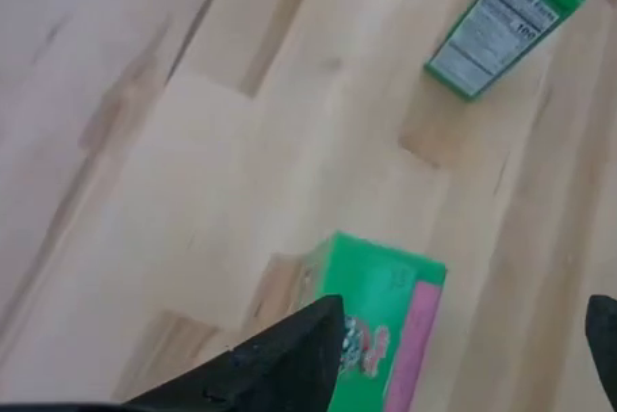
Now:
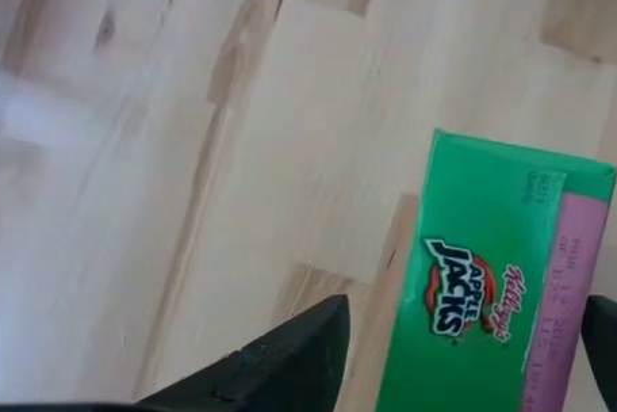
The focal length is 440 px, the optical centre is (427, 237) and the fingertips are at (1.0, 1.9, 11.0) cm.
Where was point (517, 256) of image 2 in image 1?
[384, 321]
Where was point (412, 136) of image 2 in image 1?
[285, 208]
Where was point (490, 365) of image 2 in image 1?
[362, 393]
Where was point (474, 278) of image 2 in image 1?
[355, 334]
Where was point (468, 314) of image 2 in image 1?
[350, 358]
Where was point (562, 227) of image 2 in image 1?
[413, 303]
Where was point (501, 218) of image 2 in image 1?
[376, 296]
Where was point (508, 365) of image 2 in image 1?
[374, 393]
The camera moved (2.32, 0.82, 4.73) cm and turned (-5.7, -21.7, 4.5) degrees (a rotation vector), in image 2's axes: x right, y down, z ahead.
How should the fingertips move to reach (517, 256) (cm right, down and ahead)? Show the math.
Match in image 1: (384, 321)
Lens distortion: small
Without the rotation = (384, 321) rotated by (5.7, 21.7, -4.5) degrees = (559, 275)
Disparity in x = 559 - 517 = 42 px
Pixels from centre = 559 - 427 = 132 px
Depth = (focal length * move right - pixels from centre * move ahead) / disparity = (440 * 2.32 - 132 * 4.73) / 42 = (1020.8 - 624.36) / 42 = 396.44 / 42 = 9.4 cm
Right of the camera = (x - centre x) * depth / focal length = (517 - 427) * 9.4 / 440 = 1.9 cm
Down from the camera = (y - centre y) * depth / focal length = (256 - 237) * 9.4 / 440 = 0.4 cm
Offset = (right, down, depth) - fingertips = (1.9, 0.4, 9.4) - (1.0, 1.9, 11.0) = (0.9, -1.5, -1.6) cm
Between the fingers? no
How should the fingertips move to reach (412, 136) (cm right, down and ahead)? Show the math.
Match in image 1: (285, 208)
Lens distortion: small
Without the rotation = (285, 208) rotated by (5.7, 21.7, -4.5) degrees = (452, 170)
Disparity in x = 452 - 412 = 40 px
Pixels from centre = 452 - 427 = 25 px
Depth = (focal length * move right - pixels from centre * move ahead) / disparity = (440 * 2.32 - 25 * 4.73) / 40 = (1020.8 - 118.25) / 40 = 902.55 / 40 = 22.6 cm
Right of the camera = (x - centre x) * depth / focal length = (412 - 427) * 22.6 / 440 = -0.8 cm
Down from the camera = (y - centre y) * depth / focal length = (136 - 237) * 22.6 / 440 = -5.2 cm
Offset = (right, down, depth) - fingertips = (-0.8, -5.2, 22.6) - (1.0, 1.9, 11.0) = (-1.8, -7.1, 11.6) cm
Between the fingers? no
